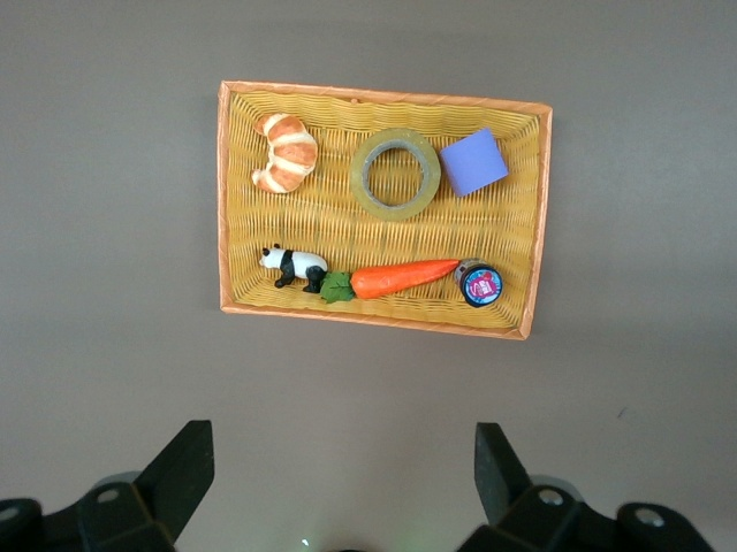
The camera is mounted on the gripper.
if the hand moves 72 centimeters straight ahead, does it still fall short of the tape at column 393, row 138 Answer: no
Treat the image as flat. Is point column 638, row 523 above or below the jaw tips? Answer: below
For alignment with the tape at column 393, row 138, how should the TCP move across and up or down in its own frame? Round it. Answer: right by 4 centimeters, up by 20 centimeters
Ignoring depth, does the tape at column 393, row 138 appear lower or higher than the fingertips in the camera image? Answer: higher
